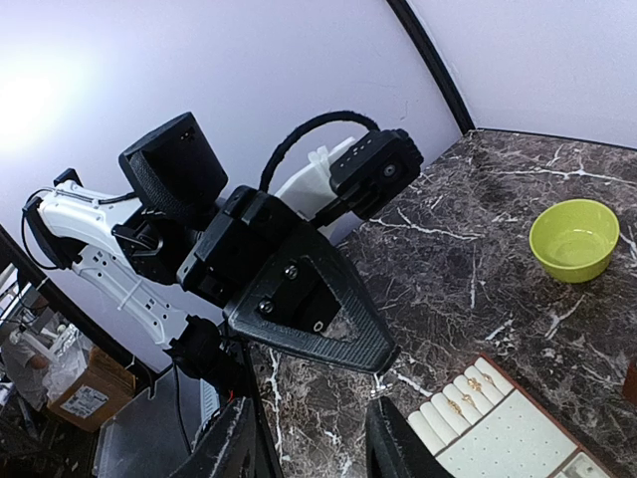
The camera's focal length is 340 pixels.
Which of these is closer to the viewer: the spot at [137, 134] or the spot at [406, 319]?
spot at [406, 319]
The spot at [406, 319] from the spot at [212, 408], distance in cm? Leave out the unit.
36.9
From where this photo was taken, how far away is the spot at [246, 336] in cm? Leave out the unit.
16.0
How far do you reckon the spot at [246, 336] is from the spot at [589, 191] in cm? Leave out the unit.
50.8
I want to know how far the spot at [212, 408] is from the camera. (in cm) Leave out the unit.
53.6
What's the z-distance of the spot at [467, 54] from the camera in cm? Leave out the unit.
61.2
